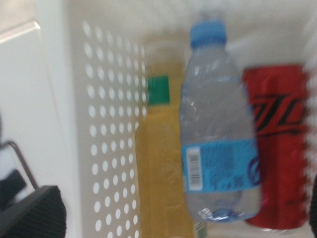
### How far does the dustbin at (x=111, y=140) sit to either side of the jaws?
Left by 0.057 m

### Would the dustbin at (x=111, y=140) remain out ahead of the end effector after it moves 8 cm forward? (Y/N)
Y

